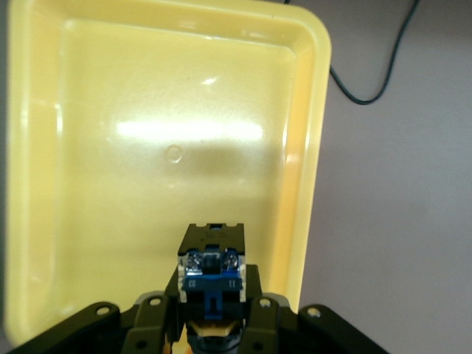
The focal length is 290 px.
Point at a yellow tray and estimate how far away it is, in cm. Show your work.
Position in the image: (45, 184)
Endpoints: (7, 171), (315, 175)
Apparent size = sqrt((315 - 7)^2 + (175 - 171)^2) = 308 px
Actual size ≈ 26.4 cm
Distance from the camera = focal length * actual size / apparent size = 290 * 26.4 / 308 = 24.9 cm
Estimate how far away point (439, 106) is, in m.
0.29
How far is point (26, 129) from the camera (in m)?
0.23
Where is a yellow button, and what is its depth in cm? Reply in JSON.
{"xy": [212, 274], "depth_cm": 11.8}
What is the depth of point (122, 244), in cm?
28.0
